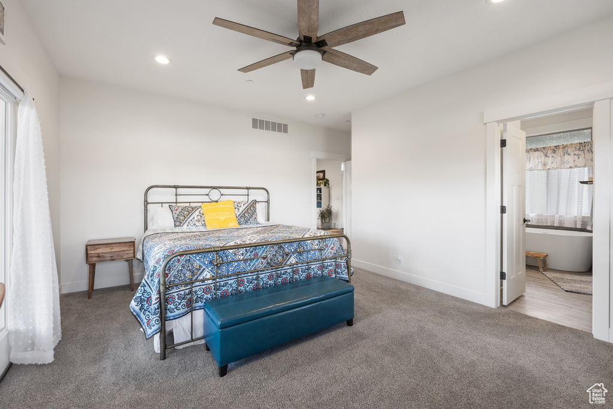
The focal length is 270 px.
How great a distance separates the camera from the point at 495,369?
1.84 meters

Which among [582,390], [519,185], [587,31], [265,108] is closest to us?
[582,390]

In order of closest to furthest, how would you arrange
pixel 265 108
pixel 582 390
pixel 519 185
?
1. pixel 582 390
2. pixel 519 185
3. pixel 265 108

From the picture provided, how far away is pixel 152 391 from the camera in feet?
5.34

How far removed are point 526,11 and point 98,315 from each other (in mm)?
4675

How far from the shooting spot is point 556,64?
8.11ft

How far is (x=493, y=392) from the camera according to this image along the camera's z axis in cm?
162

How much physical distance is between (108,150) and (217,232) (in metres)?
1.88

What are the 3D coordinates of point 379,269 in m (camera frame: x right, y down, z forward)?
(1.12, 1.00, 4.19)

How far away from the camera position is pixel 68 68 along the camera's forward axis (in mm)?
3100

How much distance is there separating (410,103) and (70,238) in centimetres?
472

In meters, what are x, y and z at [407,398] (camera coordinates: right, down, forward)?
(0.59, 1.13, 1.58)

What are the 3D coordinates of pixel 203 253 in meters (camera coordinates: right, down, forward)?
(-0.78, 0.37, 2.06)

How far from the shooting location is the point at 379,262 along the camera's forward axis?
165 inches

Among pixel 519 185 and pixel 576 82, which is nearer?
pixel 576 82

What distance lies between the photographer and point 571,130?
437cm

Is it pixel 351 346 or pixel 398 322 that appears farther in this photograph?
pixel 398 322

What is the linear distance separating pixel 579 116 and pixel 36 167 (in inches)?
266

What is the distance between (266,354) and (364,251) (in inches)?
109

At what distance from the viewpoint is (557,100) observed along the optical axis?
245 cm

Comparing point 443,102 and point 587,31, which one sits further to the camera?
point 443,102

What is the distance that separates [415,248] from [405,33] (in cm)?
255

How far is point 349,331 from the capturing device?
2361mm
